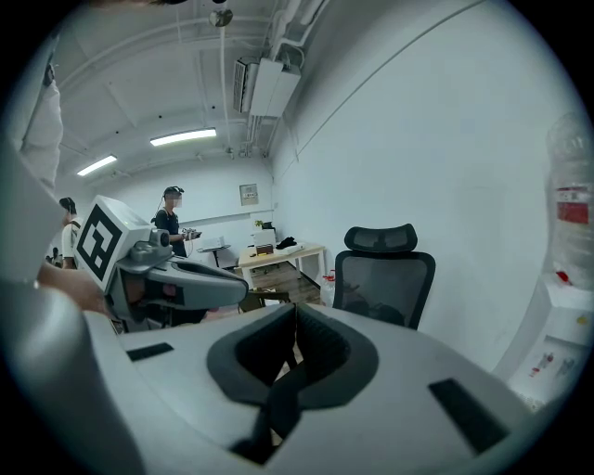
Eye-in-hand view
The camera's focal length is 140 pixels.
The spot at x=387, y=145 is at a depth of 72.7 centimeters.
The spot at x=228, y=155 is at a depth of 311.9 centimeters.
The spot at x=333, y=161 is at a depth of 127.7 centimeters.
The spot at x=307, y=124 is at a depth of 155.8 centimeters.
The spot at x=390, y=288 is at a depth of 57.9 centimeters.
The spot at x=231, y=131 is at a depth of 225.2 centimeters.
